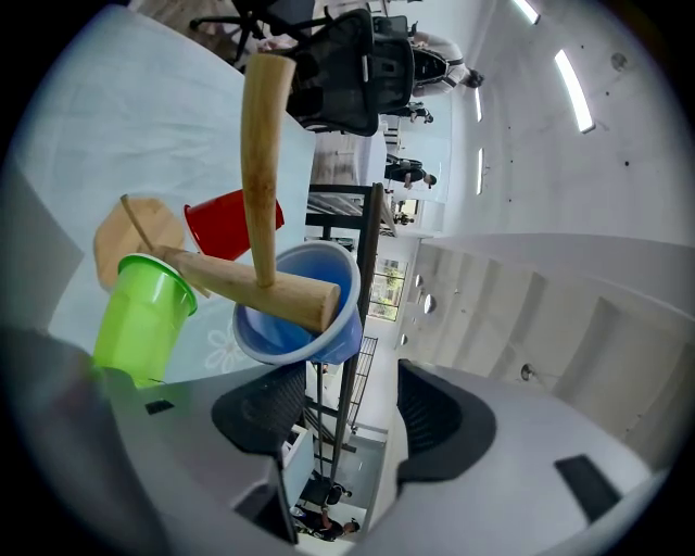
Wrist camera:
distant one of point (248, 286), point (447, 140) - point (447, 140)
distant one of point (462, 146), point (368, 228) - point (462, 146)
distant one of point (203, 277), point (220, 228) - point (220, 228)
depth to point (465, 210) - 409.1 cm
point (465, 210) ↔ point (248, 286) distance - 563.7 cm
